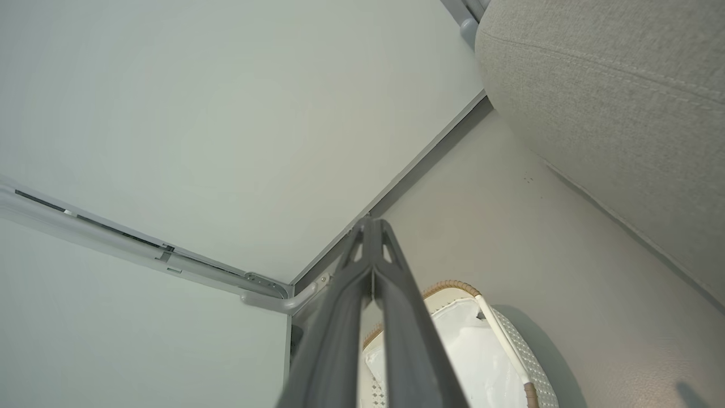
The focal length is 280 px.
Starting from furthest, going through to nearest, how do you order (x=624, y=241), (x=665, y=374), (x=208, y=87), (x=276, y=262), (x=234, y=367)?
(x=276, y=262)
(x=234, y=367)
(x=208, y=87)
(x=624, y=241)
(x=665, y=374)

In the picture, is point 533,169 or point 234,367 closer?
point 533,169

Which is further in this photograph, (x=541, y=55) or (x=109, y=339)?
(x=109, y=339)

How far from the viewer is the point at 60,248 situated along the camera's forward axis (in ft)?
1.991

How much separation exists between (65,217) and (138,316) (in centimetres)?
32.0

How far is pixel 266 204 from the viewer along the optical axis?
0.804m

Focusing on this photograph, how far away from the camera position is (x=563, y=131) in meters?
0.270

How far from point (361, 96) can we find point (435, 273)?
45.0 cm

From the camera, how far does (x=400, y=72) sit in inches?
25.25

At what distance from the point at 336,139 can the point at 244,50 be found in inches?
10.87

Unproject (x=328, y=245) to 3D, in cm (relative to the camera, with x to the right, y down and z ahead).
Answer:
(-11.1, 14.4, 93.5)

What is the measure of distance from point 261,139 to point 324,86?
0.202 metres

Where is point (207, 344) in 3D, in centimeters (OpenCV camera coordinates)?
(-38.8, 35.9, 68.8)

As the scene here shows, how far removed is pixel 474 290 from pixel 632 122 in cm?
26.9

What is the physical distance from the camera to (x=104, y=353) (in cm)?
54.0

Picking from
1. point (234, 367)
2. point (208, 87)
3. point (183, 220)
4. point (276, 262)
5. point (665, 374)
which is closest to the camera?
point (665, 374)

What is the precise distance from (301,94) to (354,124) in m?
0.144

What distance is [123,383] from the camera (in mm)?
530

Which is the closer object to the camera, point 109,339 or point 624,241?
point 624,241

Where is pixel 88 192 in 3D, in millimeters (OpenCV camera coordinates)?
(-706, -24, 693)

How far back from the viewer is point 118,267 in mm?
665

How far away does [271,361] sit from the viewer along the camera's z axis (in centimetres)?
76.7

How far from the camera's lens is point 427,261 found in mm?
674
